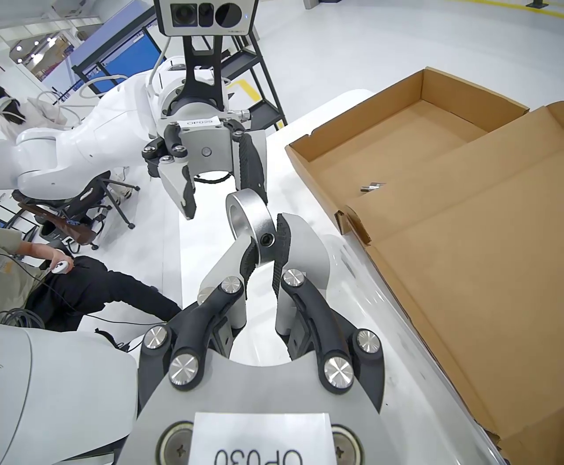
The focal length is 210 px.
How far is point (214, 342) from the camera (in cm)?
7.5
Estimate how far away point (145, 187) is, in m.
2.425
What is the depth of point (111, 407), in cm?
32.3
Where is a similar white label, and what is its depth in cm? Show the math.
Pixel: (222, 438)
Endpoints: (192, 438), (332, 438)
Size in the image = 332 - 192 = 140 px
Actual size ~ 3.3 cm
Depth = focal length * actual size / size in the image = 210 * 3.3 / 140 = 5.0 cm
